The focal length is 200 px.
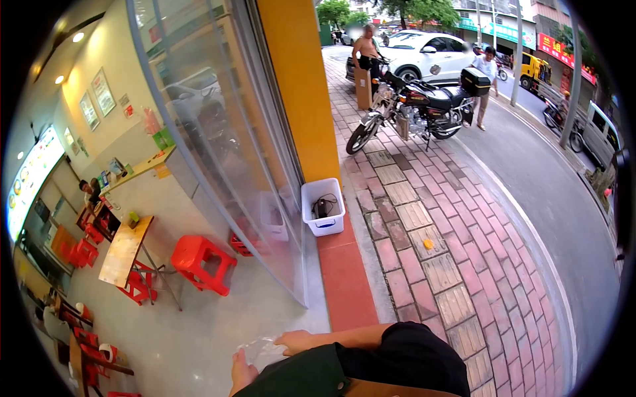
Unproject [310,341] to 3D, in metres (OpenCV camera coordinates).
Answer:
(-0.026, 0.340, 0.414)

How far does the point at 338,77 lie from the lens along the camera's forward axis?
5528mm

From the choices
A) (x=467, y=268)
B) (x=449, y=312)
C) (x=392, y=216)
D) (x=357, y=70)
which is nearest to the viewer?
(x=449, y=312)

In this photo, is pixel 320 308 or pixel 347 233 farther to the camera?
pixel 347 233

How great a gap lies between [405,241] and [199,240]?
5.258ft

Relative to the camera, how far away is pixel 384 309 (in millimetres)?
1217

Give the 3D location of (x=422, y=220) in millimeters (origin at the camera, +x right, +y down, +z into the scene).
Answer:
(922, 164, 1673)

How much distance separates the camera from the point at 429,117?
6.654 ft

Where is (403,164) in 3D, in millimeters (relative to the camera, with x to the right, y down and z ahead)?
(962, -443, 2215)

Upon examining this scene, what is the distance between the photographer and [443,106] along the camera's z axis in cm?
184.5

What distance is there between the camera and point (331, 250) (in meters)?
1.623

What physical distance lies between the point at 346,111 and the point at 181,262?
3465 mm

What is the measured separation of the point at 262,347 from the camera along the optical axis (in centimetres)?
51.0

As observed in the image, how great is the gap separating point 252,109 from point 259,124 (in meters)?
0.113

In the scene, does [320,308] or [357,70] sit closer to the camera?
[320,308]

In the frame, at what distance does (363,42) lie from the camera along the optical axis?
2.514 metres

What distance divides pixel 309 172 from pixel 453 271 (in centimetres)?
151.4

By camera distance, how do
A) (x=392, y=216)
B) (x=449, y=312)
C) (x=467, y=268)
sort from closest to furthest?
1. (x=449, y=312)
2. (x=467, y=268)
3. (x=392, y=216)

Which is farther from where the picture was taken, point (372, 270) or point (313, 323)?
point (372, 270)

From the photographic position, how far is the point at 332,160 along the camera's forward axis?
173.1cm

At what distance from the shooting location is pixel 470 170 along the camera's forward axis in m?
1.994

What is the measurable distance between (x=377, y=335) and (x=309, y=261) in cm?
121.2

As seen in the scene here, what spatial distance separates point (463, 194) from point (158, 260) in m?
3.460
